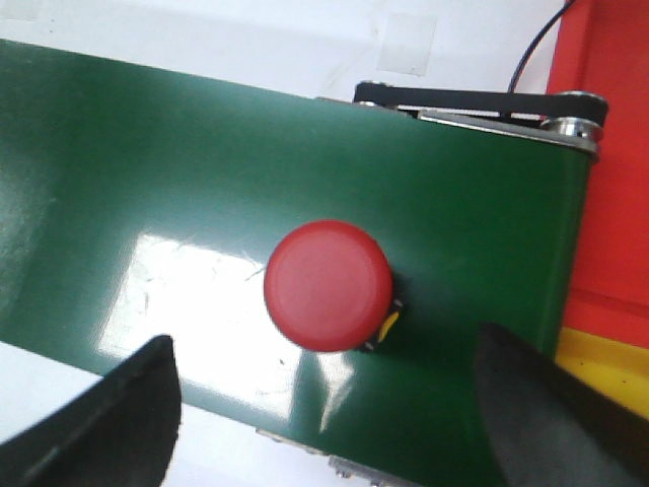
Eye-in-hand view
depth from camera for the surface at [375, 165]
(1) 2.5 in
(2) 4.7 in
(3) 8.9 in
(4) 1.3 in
(3) 8.9 in

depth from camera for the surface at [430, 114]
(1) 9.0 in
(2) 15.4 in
(1) 9.0 in

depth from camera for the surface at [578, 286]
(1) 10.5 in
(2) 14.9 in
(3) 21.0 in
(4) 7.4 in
(1) 10.5 in

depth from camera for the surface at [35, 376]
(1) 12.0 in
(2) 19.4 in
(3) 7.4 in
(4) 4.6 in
(1) 12.0 in

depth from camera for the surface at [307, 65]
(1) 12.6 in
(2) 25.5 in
(1) 12.6 in

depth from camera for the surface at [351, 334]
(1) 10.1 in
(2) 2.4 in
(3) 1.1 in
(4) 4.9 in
(4) 4.9 in

